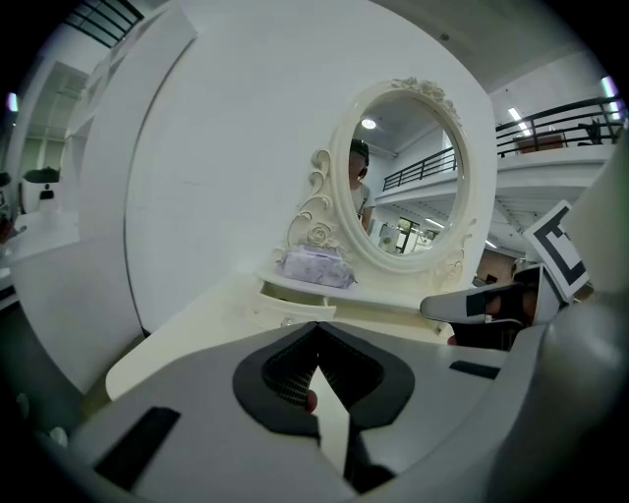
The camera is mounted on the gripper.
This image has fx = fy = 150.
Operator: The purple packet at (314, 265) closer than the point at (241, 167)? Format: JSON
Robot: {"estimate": true}
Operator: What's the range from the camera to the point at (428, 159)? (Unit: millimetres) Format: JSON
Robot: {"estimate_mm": 3572}
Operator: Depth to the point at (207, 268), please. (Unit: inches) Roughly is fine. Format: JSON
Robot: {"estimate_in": 18}
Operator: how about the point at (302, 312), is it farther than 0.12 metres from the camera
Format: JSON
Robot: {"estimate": true}
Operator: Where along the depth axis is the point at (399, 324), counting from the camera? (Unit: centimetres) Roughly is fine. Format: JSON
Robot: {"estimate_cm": 39}
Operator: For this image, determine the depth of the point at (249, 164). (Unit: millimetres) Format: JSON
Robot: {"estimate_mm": 391}
